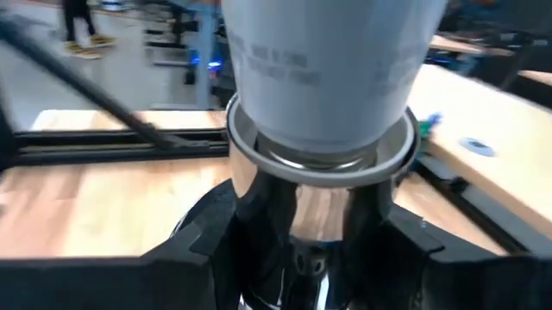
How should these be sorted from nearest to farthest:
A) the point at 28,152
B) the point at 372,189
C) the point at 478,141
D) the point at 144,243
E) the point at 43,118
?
the point at 372,189
the point at 144,243
the point at 28,152
the point at 43,118
the point at 478,141

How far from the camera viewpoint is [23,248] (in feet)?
1.018

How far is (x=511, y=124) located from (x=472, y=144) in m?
0.304

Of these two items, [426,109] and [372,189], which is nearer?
[372,189]

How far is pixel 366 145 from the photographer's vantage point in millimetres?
60

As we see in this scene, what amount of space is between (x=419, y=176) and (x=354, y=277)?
58.8cm

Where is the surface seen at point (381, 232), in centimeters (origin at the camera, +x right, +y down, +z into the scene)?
(2.8, 2.1, 7.5)

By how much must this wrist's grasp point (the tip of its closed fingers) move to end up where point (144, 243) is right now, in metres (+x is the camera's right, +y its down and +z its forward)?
(-0.174, 0.089, 0.235)

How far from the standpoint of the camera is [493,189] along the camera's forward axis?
1.583 feet

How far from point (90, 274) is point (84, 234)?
377mm

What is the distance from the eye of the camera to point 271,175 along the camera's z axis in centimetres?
6.1

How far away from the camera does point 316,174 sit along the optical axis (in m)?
0.058

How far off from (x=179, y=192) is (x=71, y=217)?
0.452 feet

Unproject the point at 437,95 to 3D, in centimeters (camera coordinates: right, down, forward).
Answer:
(51.9, -19.8, 89.9)

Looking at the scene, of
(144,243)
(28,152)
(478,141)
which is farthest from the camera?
(478,141)

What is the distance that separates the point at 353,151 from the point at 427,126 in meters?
0.557

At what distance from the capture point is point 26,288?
3.6 cm

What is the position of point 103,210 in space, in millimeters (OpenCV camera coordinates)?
(-233, 73, 373)

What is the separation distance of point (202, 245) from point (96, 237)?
35.0 centimetres

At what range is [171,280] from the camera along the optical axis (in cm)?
4.4

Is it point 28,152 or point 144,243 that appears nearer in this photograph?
point 144,243

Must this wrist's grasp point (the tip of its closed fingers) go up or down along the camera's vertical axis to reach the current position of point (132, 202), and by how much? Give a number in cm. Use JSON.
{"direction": "down", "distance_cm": 4.7}

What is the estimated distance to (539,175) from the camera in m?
0.543

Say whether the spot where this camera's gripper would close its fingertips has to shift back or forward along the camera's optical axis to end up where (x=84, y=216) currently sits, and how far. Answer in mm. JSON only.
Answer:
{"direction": "forward", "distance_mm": 250}

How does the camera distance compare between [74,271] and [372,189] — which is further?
[372,189]

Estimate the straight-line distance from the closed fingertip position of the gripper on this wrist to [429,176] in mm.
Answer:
561

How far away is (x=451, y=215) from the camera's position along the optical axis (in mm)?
499
